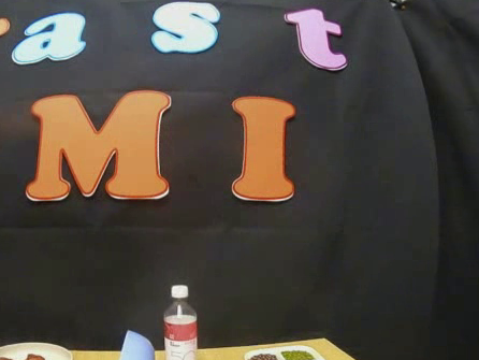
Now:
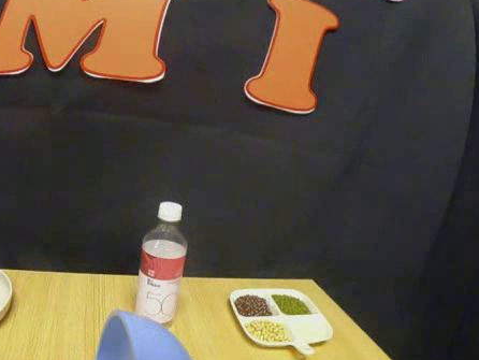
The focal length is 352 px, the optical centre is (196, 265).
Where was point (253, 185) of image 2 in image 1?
[258, 266]
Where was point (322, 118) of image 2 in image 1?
[302, 199]
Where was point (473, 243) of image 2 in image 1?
[470, 272]
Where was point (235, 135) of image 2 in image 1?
[234, 229]
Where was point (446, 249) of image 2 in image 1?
[449, 286]
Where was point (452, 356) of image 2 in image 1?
out of view
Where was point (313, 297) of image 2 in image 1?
[319, 348]
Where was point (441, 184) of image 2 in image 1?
[426, 228]
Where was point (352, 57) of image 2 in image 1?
[314, 136]
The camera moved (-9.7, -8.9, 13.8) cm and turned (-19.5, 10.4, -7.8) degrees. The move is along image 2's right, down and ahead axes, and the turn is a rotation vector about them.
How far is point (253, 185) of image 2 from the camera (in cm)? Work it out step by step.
In image 1: (258, 266)
Lens distortion: too large to triangulate
Depth by eye ≈ 67.0 cm
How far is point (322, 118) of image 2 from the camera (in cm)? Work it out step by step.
In image 1: (302, 199)
Lens distortion: too large to triangulate
Depth by eye ≈ 62.0 cm
